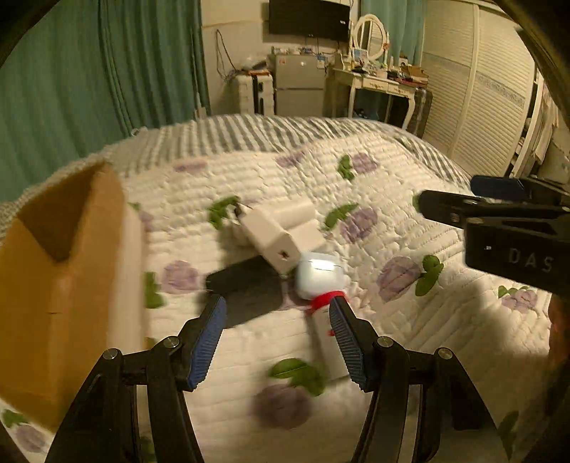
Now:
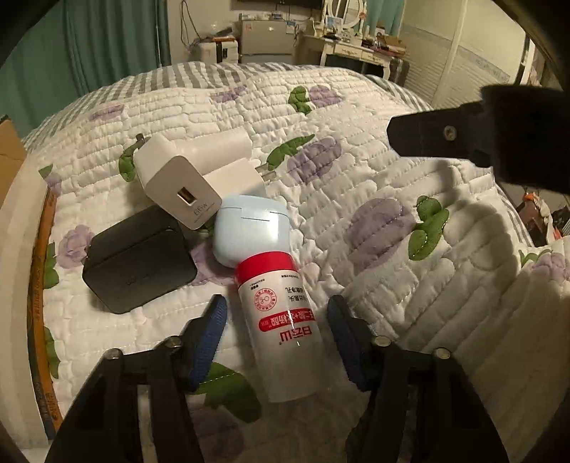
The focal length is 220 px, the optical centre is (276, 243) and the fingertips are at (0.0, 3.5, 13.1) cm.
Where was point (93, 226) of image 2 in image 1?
[193, 263]
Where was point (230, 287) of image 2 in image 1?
[306, 312]
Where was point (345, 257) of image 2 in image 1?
[377, 293]
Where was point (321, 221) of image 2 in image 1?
[363, 270]
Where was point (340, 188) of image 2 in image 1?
[375, 248]
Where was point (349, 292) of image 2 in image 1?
[378, 314]
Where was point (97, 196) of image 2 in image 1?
[189, 237]
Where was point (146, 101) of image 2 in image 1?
[226, 162]
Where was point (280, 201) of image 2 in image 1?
[336, 255]
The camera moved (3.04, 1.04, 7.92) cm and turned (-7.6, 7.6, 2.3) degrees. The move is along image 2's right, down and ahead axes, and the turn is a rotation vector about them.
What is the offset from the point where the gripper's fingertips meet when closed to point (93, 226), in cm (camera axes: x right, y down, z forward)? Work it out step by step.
Same point in image 1: (193, 263)
Lens distortion: too large to triangulate
Depth by eye ≈ 13.3 cm
Right of the camera ≈ -15.0 cm
Down from the camera ≈ -1.4 cm
Offset = (right, down, depth) − fingertips = (-15.0, -1.4, 13.3) − (0.0, 3.5, 13.1) = (-15.0, -4.9, 0.2) cm
If I closed now, would that point be between the fingertips? no
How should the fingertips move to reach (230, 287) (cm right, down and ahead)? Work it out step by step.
Same point in image 1: (306, 312)
Lens distortion: too large to triangulate
Depth by eye ≈ 12.8 cm
Right of the camera = (x − centre x) × depth ÷ focal length = (230 − 276) × 12.8 ÷ 220 = -2.7 cm
Down from the camera = (y − centre y) × depth ÷ focal length = (287 − 243) × 12.8 ÷ 220 = 2.6 cm
Offset = (right, down, depth) − fingertips = (-2.7, 2.6, 12.8) − (0.0, 3.5, 13.1) = (-2.7, -0.9, -0.3) cm
If I closed now, would that point be between the fingertips? maybe
